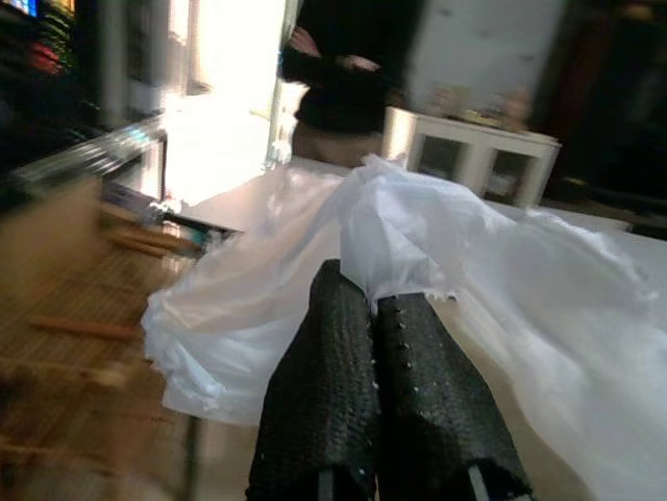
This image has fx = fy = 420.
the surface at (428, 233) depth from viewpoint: 4.0 inches
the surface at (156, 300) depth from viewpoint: 4.9 inches
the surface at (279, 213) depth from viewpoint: 5.8 inches
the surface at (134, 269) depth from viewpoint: 36.5 inches
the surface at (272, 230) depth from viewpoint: 5.6 inches
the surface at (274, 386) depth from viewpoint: 2.5 inches
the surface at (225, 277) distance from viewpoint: 5.3 inches
